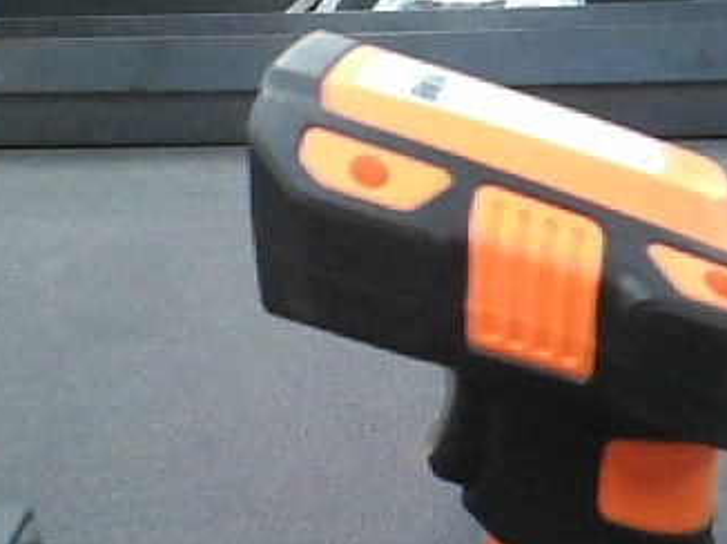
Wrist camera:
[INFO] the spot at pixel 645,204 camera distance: 181 millimeters
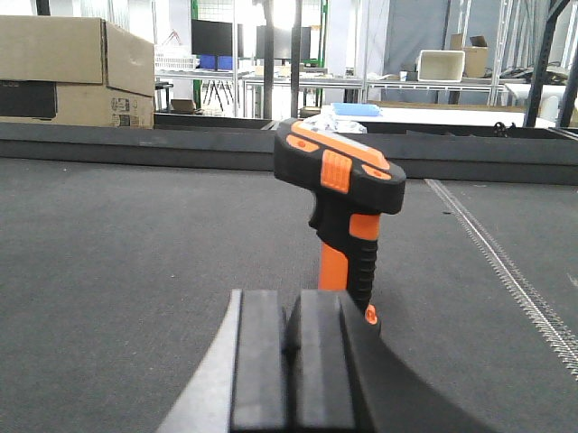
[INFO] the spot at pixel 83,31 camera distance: 921 millimeters
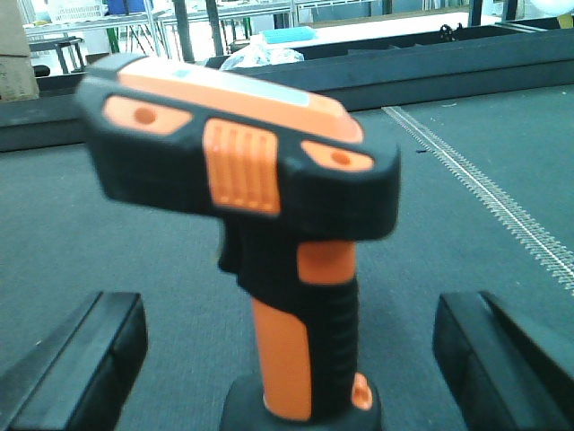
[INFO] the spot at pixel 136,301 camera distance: 116 millimeters
